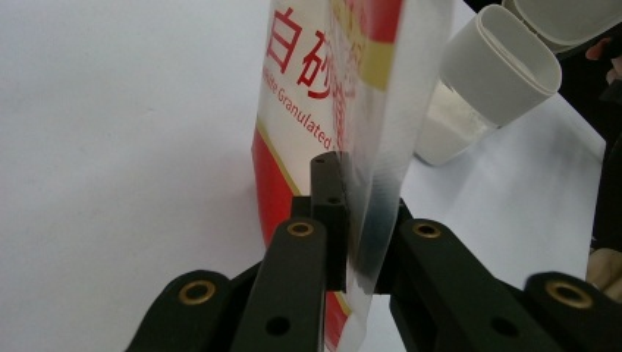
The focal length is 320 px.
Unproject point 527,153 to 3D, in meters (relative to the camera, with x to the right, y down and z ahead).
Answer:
(0.248, -0.026, 0.362)

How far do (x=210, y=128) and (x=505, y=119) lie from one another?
0.20 m

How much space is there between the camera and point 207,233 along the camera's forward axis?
0.17 metres

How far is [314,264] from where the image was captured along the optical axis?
0.208 feet

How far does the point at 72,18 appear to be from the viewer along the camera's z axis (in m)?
0.20

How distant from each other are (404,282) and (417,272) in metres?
0.01

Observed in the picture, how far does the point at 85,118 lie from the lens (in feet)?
0.57

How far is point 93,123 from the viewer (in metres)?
0.18

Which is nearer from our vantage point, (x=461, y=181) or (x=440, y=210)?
(x=440, y=210)

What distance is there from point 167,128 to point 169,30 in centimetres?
8.5

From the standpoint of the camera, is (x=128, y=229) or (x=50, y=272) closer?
(x=50, y=272)

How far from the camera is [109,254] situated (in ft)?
0.50

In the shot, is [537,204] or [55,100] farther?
[537,204]

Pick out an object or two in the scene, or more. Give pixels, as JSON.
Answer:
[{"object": "clear container", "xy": [471, 110]}]

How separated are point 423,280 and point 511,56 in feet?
0.85

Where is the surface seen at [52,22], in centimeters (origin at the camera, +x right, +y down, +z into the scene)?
(-15.8, -9.3, 19.2)

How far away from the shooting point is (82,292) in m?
0.14

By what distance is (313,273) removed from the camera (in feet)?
0.20
